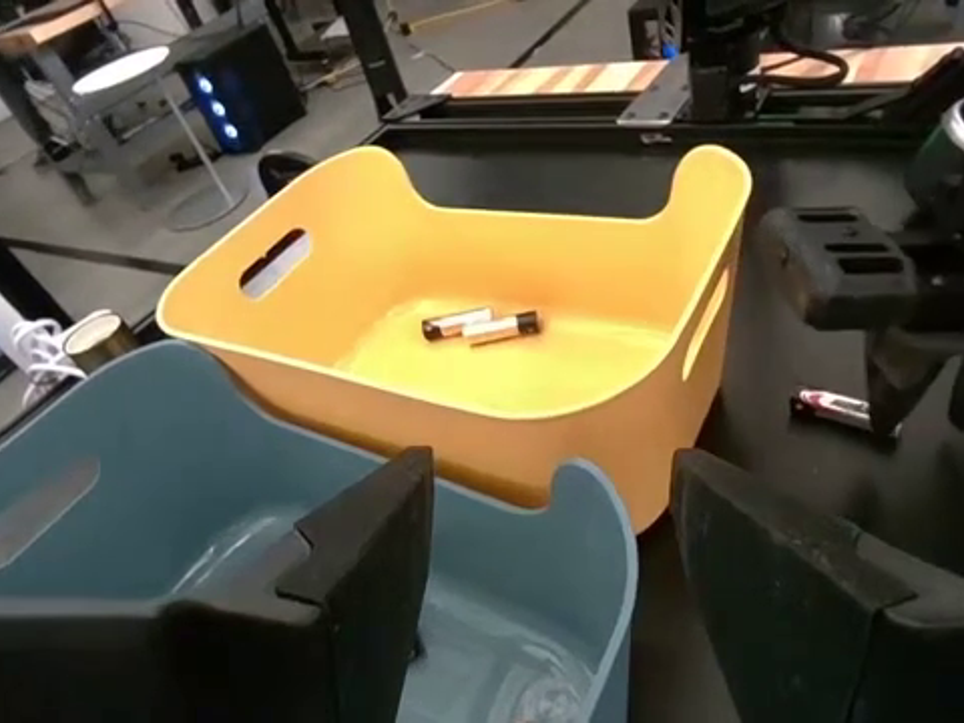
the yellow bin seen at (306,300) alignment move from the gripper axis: 0.126 metres left, 0.042 metres down
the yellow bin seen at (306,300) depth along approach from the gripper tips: 0.295 metres
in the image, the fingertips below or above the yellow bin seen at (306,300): below
